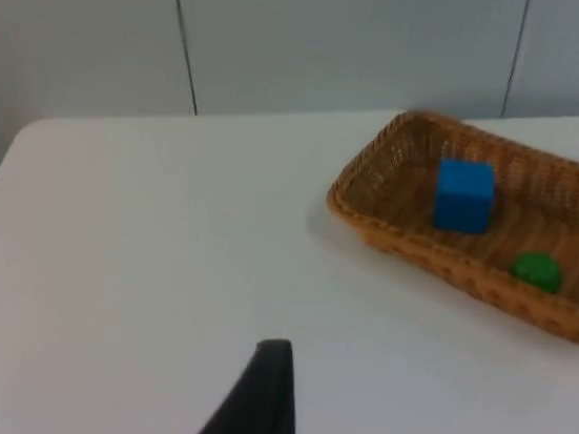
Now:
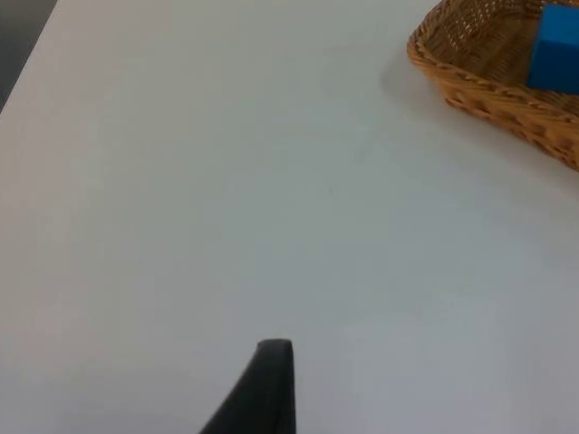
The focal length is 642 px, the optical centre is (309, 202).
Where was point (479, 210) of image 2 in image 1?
[400, 345]
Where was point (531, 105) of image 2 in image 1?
[435, 249]
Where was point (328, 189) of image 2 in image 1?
[262, 333]
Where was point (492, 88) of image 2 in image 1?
[401, 235]
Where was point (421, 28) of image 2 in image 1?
[338, 182]
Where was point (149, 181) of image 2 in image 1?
[91, 335]
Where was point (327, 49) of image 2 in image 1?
[257, 199]
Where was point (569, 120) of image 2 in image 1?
[468, 262]
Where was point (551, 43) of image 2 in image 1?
[449, 193]
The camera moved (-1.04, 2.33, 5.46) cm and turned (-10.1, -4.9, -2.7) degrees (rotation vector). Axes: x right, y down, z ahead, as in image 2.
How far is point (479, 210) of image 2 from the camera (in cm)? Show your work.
Same point in image 1: (400, 345)
Lens distortion: small
With the camera's turn undone = (400, 345) rotated by (10.1, 4.9, 2.7) degrees = (450, 236)
Parallax in x = 450 - 479 = -29 px
Pixels from centre = 450 - 309 = 141 px
Depth = (focal length * move right - pixels from centre * move ahead) / parallax = (642 * (-1.04) - 141 * 5.46) / (-29) = (-667.68 - 769.86) / (-29) = -1437.54 / (-29) = 49.6 cm
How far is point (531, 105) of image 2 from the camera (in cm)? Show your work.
Same point in image 1: (435, 249)
Lens distortion: small
With the camera's turn undone = (435, 249) rotated by (10.1, 4.9, 2.7) degrees = (494, 143)
Parallax in y = 143 - 105 = 38 px
Pixels from centre = 143 - 202 = -59 px
Depth = (focal length * move down - pixels from centre * move ahead) / parallax = (642 * 2.33 - (-59) * 5.46) / 38 = (1495.86 - (-322.14)) / 38 = 1818 / 38 = 47.8 cm
